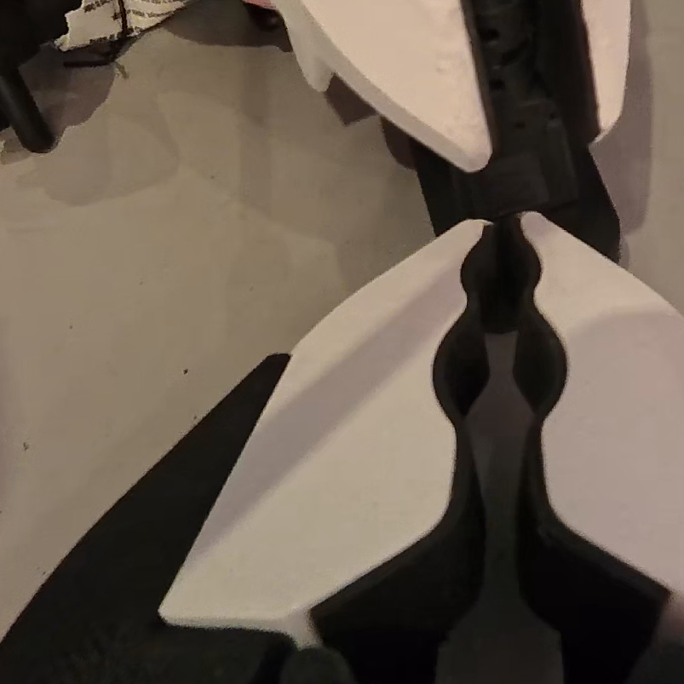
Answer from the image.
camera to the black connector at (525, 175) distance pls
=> ~116 mm
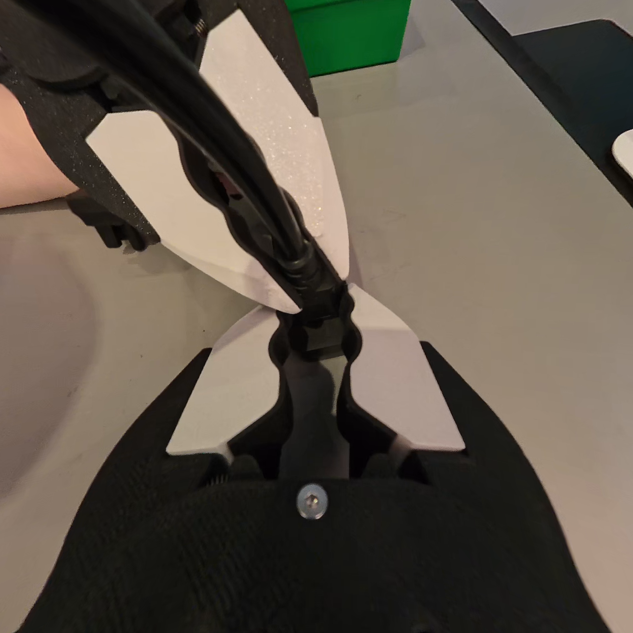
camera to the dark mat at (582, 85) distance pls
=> ~231 mm
